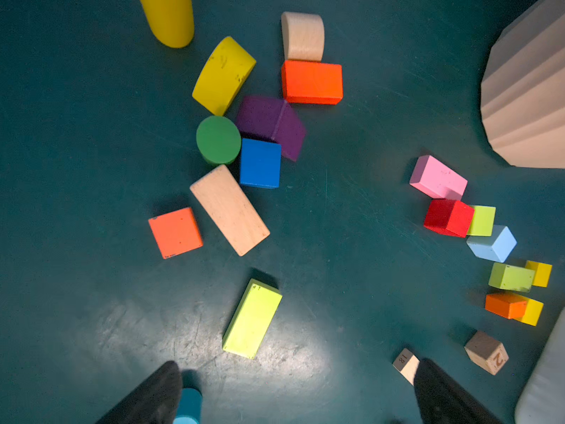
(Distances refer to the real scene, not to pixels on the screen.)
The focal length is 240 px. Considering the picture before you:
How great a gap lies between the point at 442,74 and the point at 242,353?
12.69 inches

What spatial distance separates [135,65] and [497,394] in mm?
561

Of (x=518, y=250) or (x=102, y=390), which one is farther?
(x=518, y=250)

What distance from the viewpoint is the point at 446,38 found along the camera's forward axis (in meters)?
0.245

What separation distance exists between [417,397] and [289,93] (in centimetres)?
19.8

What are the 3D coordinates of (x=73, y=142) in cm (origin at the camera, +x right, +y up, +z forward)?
(-14.4, 4.4, 17.8)

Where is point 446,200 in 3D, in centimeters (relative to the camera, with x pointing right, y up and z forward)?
(17.0, 1.1, 23.7)

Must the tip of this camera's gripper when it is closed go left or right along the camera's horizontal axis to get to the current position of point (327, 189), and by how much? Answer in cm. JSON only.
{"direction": "right", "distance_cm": 3.7}

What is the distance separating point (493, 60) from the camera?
0.240 metres

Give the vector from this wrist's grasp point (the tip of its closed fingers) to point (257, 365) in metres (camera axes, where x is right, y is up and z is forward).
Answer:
(-0.029, -0.081, 0.129)

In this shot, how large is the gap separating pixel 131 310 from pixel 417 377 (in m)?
0.204

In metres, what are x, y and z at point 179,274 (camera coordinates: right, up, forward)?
(-0.085, -0.049, 0.199)

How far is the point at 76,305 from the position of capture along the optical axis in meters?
0.183

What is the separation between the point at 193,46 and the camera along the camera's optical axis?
192mm

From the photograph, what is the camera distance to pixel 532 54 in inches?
7.97

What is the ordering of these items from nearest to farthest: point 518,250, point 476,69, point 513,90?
point 513,90, point 476,69, point 518,250

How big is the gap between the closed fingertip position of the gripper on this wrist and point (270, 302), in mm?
115

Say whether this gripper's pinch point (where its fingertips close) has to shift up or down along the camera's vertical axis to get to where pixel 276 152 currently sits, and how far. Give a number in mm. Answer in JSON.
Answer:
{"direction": "up", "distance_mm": 98}

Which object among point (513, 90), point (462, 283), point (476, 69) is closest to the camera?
point (513, 90)

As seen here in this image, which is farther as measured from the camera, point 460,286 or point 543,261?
point 543,261

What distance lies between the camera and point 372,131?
0.763ft

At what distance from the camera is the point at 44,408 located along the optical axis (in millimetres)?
182

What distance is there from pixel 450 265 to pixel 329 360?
0.583 ft

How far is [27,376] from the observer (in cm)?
17.9

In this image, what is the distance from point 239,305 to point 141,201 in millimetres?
110

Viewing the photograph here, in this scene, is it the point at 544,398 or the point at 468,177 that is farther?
the point at 544,398

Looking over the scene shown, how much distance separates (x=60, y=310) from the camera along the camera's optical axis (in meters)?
0.181
